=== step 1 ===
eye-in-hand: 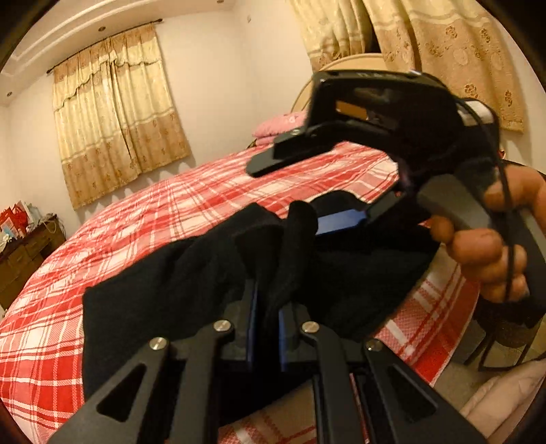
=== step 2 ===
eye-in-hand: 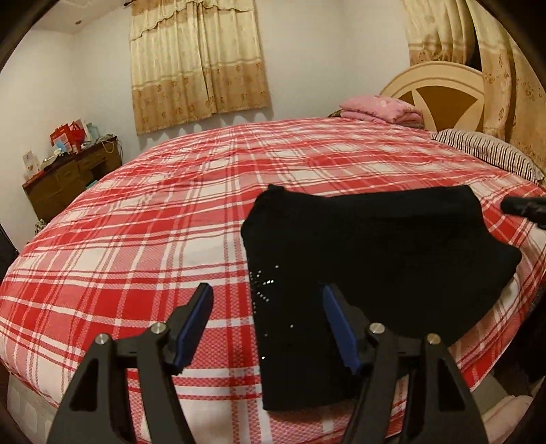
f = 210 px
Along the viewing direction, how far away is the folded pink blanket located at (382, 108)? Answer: 98.3 centimeters
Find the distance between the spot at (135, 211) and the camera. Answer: 29.2 centimeters
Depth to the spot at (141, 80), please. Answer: 147.2 centimeters
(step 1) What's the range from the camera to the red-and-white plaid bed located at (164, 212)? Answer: 46.5 centimeters
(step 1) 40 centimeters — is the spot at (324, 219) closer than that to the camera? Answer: Yes
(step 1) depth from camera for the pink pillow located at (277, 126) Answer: 131.5 centimeters
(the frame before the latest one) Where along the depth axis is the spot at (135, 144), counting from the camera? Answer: 170.2 centimeters
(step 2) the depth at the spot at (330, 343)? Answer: 10.9 centimeters
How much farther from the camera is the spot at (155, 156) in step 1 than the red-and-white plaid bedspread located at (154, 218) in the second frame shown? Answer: 159.1 centimeters
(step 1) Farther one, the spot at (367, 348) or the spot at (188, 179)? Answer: The spot at (188, 179)
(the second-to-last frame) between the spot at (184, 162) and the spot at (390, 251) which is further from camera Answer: The spot at (184, 162)
